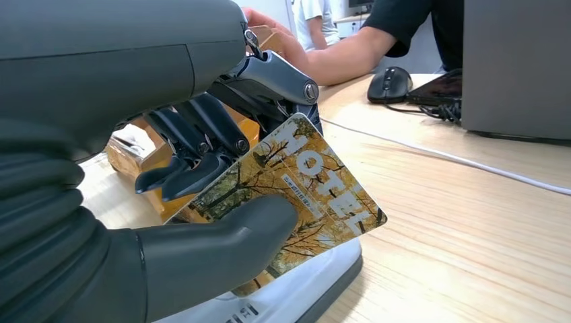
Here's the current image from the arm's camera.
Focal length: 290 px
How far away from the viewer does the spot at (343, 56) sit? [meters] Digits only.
0.563
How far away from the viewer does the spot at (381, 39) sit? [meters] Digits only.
0.589
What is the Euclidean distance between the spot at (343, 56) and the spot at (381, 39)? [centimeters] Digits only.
9.7
